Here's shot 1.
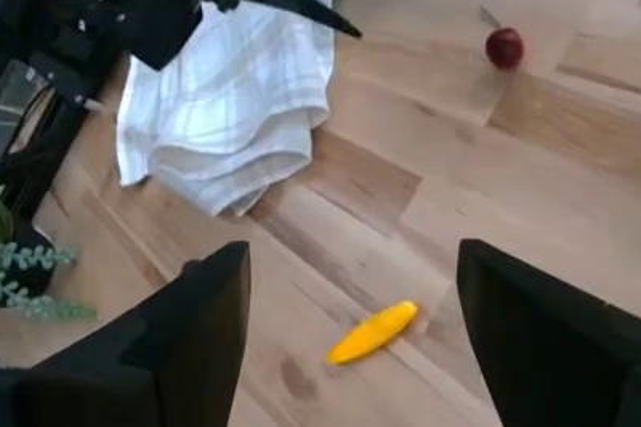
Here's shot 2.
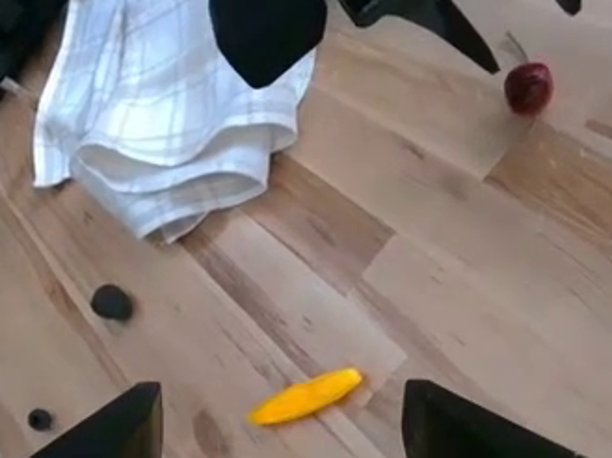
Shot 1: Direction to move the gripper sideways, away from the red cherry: left.
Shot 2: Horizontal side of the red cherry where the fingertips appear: left
